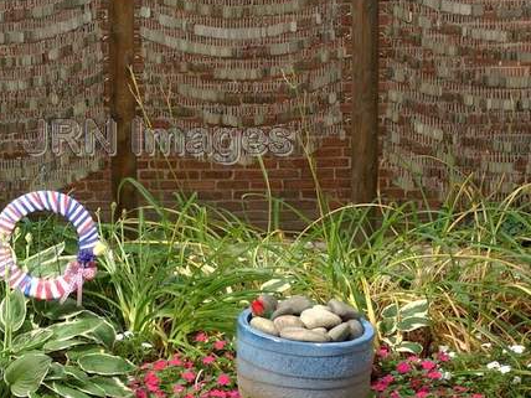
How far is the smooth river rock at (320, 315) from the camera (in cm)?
349.6
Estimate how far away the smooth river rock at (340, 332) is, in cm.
342.0
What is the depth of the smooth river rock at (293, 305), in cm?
364.3
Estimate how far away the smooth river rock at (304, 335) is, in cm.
340.6
